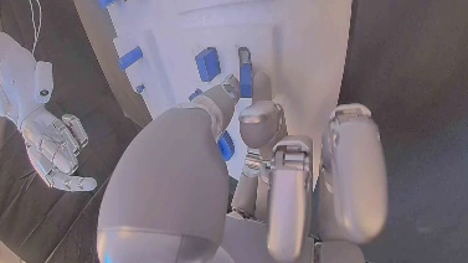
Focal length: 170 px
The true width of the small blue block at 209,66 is 0.8 inches.
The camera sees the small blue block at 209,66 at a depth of 5.9 inches.
